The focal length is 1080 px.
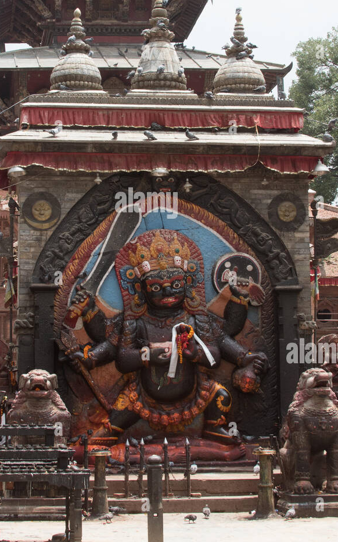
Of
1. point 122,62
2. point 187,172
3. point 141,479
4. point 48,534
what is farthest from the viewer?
point 122,62

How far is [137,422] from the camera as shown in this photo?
22611 millimetres

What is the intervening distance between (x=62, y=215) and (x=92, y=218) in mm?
639

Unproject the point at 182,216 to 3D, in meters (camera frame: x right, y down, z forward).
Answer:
(0.30, -1.19, 23.58)

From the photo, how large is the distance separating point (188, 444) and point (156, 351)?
2.32 metres

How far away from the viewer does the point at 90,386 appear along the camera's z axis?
22.4 m

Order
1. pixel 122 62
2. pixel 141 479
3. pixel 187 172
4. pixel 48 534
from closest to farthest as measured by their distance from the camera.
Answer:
pixel 48 534
pixel 141 479
pixel 187 172
pixel 122 62

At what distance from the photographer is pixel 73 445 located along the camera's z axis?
22.0m

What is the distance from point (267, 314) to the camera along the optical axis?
23.5m

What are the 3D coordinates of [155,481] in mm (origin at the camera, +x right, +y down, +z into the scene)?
(-173, 2763, 14239)

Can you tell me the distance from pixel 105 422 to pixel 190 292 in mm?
3294

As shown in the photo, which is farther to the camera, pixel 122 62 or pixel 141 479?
pixel 122 62

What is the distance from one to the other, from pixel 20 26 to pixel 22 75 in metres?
6.86

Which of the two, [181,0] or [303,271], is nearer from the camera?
[303,271]

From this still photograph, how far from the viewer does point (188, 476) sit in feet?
66.4

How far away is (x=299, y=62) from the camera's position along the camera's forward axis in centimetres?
5532

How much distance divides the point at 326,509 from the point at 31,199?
9.14 meters

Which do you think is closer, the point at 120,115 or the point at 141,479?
the point at 141,479

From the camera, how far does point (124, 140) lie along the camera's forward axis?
23114mm

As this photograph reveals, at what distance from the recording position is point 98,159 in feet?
75.8

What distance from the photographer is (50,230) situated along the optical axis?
22.9m

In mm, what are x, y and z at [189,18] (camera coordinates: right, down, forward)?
(822, -10034, 42365)

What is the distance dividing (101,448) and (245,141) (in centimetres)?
744
